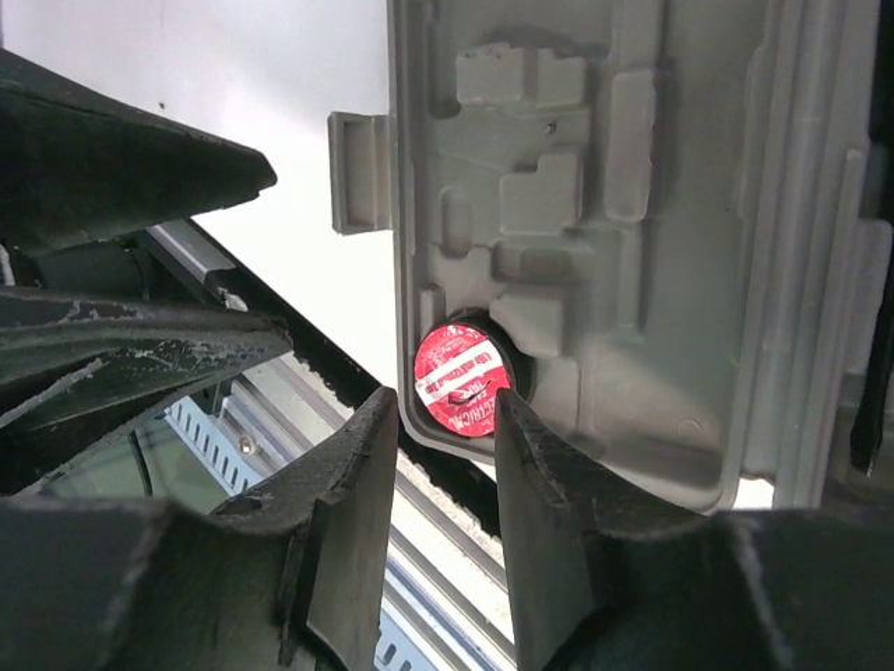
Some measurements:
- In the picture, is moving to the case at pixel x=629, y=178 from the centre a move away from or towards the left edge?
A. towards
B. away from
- B
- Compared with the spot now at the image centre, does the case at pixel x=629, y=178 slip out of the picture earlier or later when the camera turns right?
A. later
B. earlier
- A
